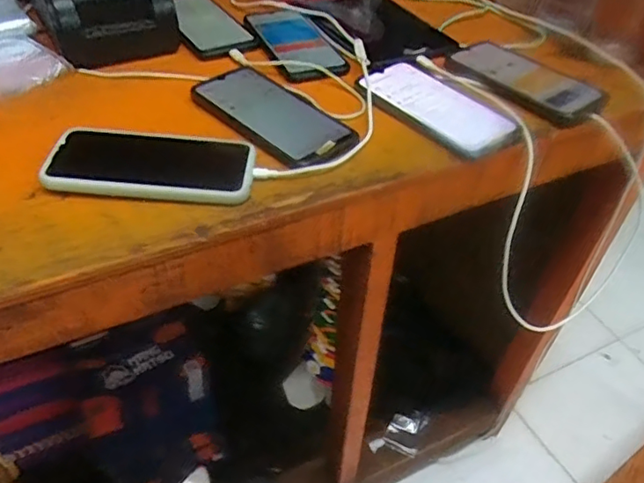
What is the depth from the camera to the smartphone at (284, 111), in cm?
54.3
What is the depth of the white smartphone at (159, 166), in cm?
47.7
